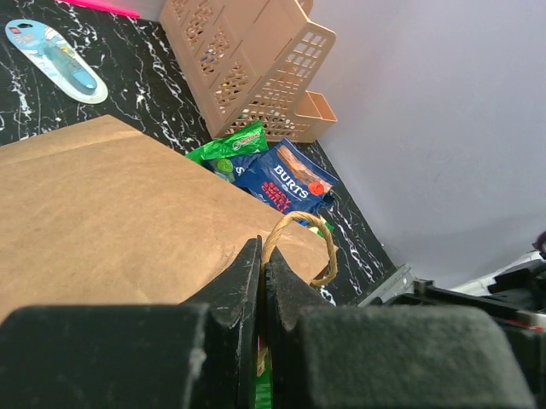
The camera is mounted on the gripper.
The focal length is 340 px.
(1) Camera distance of the spot at [366, 130]?
(A) 54.0 cm (B) 34.9 cm (C) 83.4 cm (D) 22.6 cm
Solution: C
(2) From the camera, how far is the spot at [27, 21]?
(A) 50.8 cm (B) 13.2 cm (C) 99.8 cm (D) 25.8 cm
Solution: A
(3) distance from the spot at [366, 130] to the spot at [27, 21]?
(A) 43.1 cm (B) 26.3 cm (C) 70.4 cm
Solution: C
